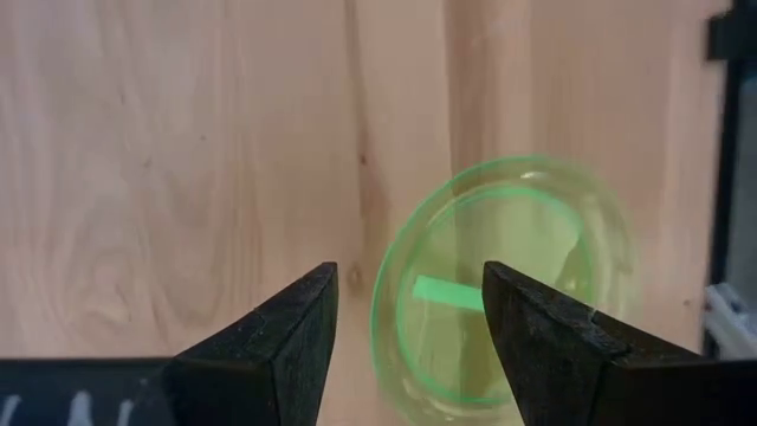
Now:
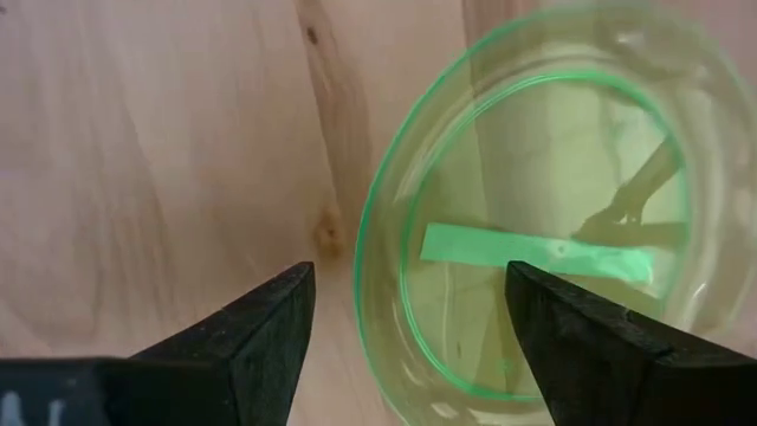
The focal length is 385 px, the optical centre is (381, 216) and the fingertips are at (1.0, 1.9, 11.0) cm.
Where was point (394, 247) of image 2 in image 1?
[395, 287]
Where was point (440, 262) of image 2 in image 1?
[423, 300]
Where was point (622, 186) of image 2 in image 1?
[547, 264]
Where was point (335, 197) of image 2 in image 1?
[364, 253]
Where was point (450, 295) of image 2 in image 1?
[427, 321]
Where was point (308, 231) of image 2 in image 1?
[344, 273]
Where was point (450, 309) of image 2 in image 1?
[426, 330]
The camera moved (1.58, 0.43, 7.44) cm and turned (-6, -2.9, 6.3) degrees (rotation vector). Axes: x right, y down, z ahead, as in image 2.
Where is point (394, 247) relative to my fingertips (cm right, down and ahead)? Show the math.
Match in image 1: (395, 287)
Lens distortion: small
Without the rotation = (395, 287) rotated by (6, 2.9, -6.3) degrees = (420, 243)
Disparity in x = 420 - 394 = 26 px
Pixels from centre = 420 - 381 = 39 px
Depth = (focal length * move right - pixels from centre * move ahead) / disparity = (385 * 1.58 - 39 * 7.44) / 26 = (608.3 - 290.16) / 26 = 318.14 / 26 = 12.2 cm
Right of the camera = (x - centre x) * depth / focal length = (394 - 381) * 12.2 / 385 = 0.4 cm
Down from the camera = (y - centre y) * depth / focal length = (247 - 216) * 12.2 / 385 = 1.0 cm
Offset = (right, down, depth) - fingertips = (0.4, 1.0, 12.2) - (1.0, 1.9, 11.0) = (-0.6, -0.9, 1.2) cm
If I closed now, would that point be between the fingertips? maybe
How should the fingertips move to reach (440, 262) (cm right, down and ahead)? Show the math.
Match in image 1: (423, 300)
Lens distortion: small
Without the rotation = (423, 300) rotated by (6, 2.9, -6.3) degrees = (449, 253)
Disparity in x = 449 - 440 = 9 px, too small to triangulate
Depth ≈ 12.5 cm
Right of the camera = (x - centre x) * depth / focal length = (440 - 381) * 12.5 / 385 = 1.9 cm
Down from the camera = (y - centre y) * depth / focal length = (262 - 216) * 12.5 / 385 = 1.5 cm
Offset = (right, down, depth) - fingertips = (1.9, 1.5, 12.5) - (1.0, 1.9, 11.0) = (0.9, -0.4, 1.5) cm
If I closed now, would that point be between the fingertips? no
